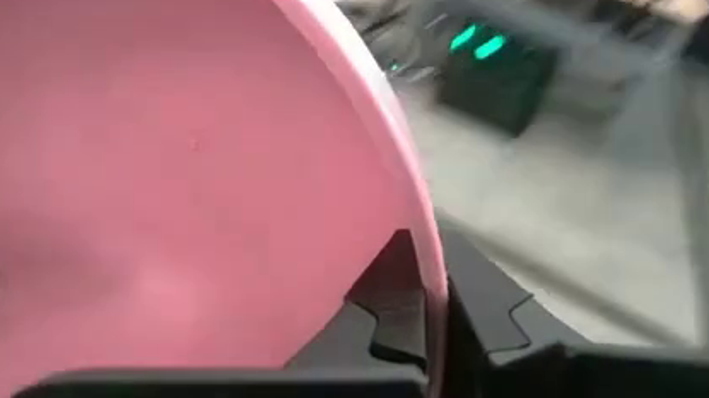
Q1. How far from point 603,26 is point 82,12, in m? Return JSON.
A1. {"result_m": 2.90}

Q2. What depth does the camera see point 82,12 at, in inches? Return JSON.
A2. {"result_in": 5}

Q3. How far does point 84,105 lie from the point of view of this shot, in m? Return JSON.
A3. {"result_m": 0.13}

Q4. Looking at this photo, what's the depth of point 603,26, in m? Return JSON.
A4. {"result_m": 2.60}

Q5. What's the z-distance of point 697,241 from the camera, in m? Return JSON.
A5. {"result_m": 2.29}

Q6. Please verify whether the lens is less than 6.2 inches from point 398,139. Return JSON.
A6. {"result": true}

